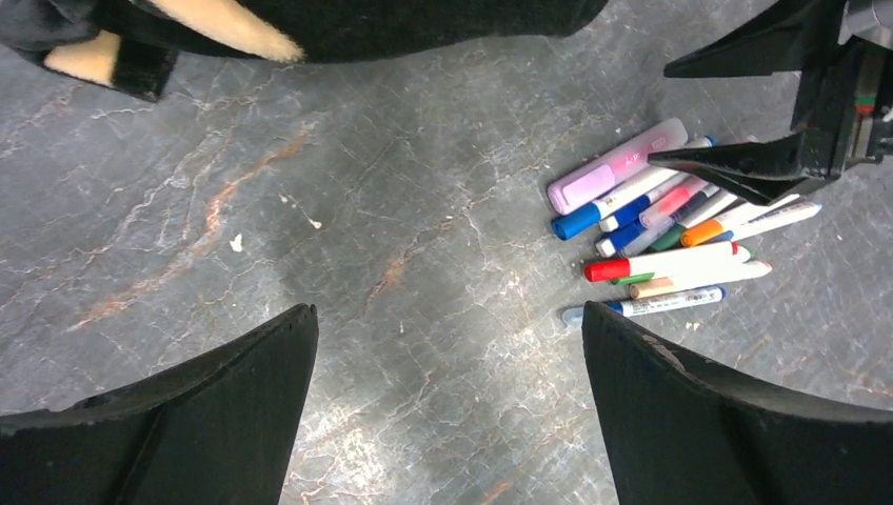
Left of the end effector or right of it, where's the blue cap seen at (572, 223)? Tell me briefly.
Confirmed: right.
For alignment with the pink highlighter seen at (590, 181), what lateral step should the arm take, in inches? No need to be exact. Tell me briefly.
Should be 4 inches to the right.
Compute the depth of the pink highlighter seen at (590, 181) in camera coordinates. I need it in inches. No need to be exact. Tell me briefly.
It's 12 inches away.
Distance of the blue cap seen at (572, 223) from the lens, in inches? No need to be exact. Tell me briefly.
Somewhere near 12 inches.
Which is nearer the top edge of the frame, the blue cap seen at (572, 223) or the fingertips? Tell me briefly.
The blue cap seen at (572, 223) is nearer the top of the frame than the fingertips.
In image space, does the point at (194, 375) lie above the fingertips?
No.
